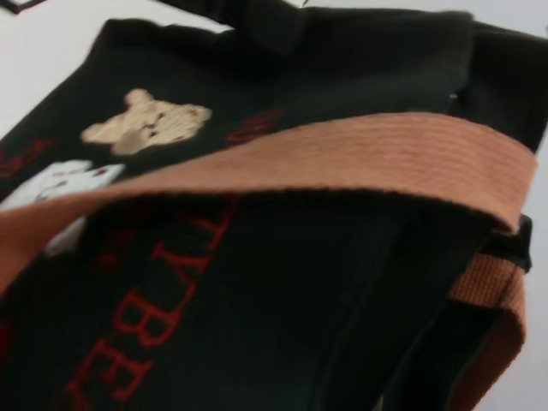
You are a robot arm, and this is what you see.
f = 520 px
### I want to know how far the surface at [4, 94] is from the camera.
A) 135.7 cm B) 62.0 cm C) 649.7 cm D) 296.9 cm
B)

